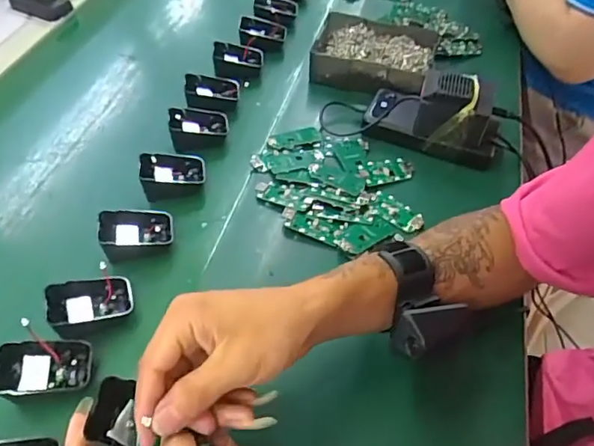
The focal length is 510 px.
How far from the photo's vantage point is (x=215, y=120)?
2.056 ft

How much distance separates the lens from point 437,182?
583 millimetres

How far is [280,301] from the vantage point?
1.063 ft

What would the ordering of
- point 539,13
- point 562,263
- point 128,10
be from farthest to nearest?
point 128,10
point 539,13
point 562,263

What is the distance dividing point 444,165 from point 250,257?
25.3 centimetres

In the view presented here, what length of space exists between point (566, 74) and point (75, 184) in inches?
26.45

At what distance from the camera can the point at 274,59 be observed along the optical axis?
29.08 inches

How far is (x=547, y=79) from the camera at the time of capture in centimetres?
80.8

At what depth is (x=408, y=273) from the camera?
1.239 ft

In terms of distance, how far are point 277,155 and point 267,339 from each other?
31.7 centimetres

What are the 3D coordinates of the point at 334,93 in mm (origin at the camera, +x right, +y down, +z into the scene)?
(51, -173, 689)

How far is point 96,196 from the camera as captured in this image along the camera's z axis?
0.614m

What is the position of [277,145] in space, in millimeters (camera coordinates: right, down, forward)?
(-22, -91, 601)

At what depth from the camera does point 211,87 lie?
0.657m

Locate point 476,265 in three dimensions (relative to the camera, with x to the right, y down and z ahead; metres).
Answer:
(0.141, 0.033, 0.403)

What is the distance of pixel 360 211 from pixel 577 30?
0.423 meters

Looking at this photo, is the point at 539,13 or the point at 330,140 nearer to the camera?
the point at 330,140

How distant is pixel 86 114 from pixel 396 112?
39.3cm

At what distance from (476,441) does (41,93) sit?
29.97 inches

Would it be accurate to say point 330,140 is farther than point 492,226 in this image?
Yes

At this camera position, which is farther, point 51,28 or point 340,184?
point 51,28

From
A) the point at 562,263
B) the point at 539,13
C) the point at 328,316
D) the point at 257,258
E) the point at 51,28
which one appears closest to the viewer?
the point at 328,316

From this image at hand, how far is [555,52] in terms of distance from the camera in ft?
2.319
